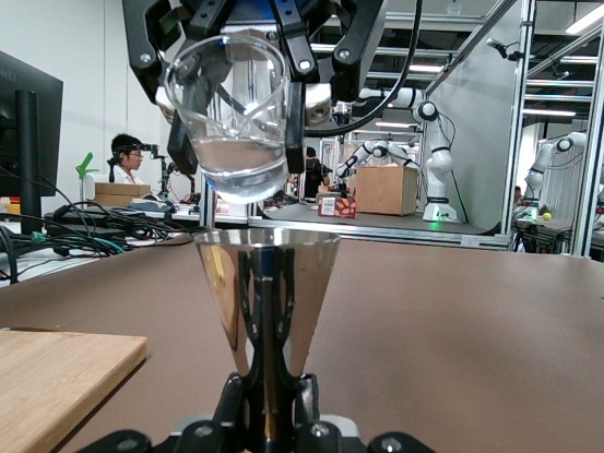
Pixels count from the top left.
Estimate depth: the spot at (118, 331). 441 millimeters
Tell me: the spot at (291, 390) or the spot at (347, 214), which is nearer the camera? the spot at (291, 390)
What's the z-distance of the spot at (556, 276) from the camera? 932 millimeters
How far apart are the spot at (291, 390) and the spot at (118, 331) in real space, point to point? 367 millimeters
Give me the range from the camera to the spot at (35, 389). 275 millimeters
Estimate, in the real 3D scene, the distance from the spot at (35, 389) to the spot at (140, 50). 229 millimeters
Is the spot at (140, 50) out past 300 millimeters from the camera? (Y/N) N
